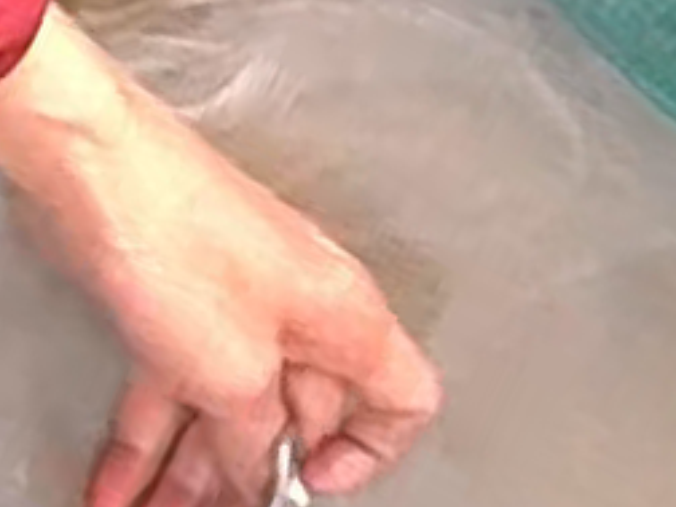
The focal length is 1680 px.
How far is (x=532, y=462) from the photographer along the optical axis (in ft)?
1.605

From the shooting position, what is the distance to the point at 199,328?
387mm

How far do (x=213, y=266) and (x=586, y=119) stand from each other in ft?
0.445

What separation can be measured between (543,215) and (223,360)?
0.126m

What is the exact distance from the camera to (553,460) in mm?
490

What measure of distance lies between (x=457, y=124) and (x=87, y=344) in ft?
0.390

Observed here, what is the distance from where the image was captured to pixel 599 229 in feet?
1.575

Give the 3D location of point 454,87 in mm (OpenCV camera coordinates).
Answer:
(32, -46, 469)

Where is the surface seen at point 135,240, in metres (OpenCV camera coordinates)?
(-0.046, -0.003, 0.378)

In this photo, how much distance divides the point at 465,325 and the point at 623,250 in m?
0.049

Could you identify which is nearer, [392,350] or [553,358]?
[392,350]

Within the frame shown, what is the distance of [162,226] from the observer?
380 mm

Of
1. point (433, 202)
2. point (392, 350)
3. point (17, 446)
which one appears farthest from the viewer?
point (433, 202)

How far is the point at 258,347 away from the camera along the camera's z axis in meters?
0.395

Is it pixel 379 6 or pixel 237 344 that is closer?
pixel 237 344

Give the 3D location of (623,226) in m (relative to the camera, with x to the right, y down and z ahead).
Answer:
(0.079, -0.007, 0.480)

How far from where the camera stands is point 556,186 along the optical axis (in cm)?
47.6

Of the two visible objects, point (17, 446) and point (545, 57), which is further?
point (545, 57)

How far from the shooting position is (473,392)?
487mm

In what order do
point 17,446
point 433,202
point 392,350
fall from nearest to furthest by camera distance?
1. point 17,446
2. point 392,350
3. point 433,202

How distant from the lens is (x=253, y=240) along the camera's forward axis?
15.36 inches

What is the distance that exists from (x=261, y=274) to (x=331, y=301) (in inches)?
0.85

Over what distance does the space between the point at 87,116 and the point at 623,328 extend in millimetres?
188
